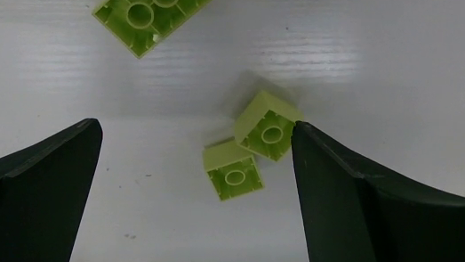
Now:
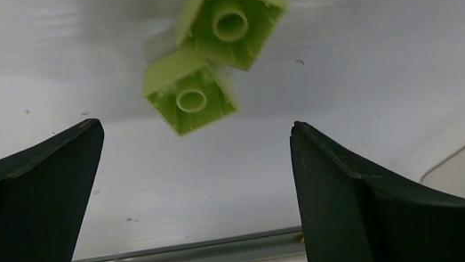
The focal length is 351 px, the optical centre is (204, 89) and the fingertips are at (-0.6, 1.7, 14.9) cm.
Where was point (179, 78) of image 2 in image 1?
[232, 163]
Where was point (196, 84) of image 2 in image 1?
[241, 167]
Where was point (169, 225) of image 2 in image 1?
out of view
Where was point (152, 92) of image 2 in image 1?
[212, 169]
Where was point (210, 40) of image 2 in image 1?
[257, 141]
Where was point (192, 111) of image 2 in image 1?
[233, 184]
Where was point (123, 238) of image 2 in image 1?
out of view
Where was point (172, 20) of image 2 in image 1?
[229, 121]
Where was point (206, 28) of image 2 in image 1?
[257, 135]
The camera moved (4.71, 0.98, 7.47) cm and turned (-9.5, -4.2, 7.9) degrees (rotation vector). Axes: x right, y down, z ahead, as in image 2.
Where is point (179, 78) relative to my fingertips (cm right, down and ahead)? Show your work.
Same point in image 1: (232, 163)
Lens distortion: small
Without the rotation = (232, 163) rotated by (9.5, 4.2, -7.9) degrees = (263, 98)
Shift in x = 263 - 179 = 84 px
Pixels from centre = 263 - 204 = 59 px
Depth = (focal length * move right - pixels from centre * move ahead) / shift = (351 * 4.71 - 59 * 7.47) / 84 = (1653.21 - 440.73) / 84 = 1212.48 / 84 = 14.4 cm
Right of the camera = (x - centre x) * depth / focal length = (179 - 204) * 14.4 / 351 = -1.0 cm
Down from the camera = (y - centre y) * depth / focal length = (78 - 89) * 14.4 / 351 = -0.5 cm
Offset = (right, down, depth) - fingertips = (-1.0, -0.5, 14.4) - (-0.6, 1.7, 14.9) = (-0.4, -2.2, -0.5) cm
Between the fingers? maybe
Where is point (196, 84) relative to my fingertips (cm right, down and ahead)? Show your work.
Same point in image 1: (241, 167)
Lens distortion: small
Without the rotation = (241, 167) rotated by (9.5, 4.2, -7.9) degrees = (272, 101)
Shift in x = 272 - 196 = 76 px
Pixels from centre = 272 - 204 = 68 px
Depth = (focal length * move right - pixels from centre * move ahead) / shift = (351 * 4.71 - 68 * 7.47) / 76 = (1653.21 - 507.96) / 76 = 1145.25 / 76 = 15.1 cm
Right of the camera = (x - centre x) * depth / focal length = (196 - 204) * 15.1 / 351 = -0.3 cm
Down from the camera = (y - centre y) * depth / focal length = (84 - 89) * 15.1 / 351 = -0.2 cm
Offset = (right, down, depth) - fingertips = (-0.3, -0.2, 15.1) - (-0.6, 1.7, 14.9) = (0.3, -1.9, 0.2) cm
Between the fingers? no
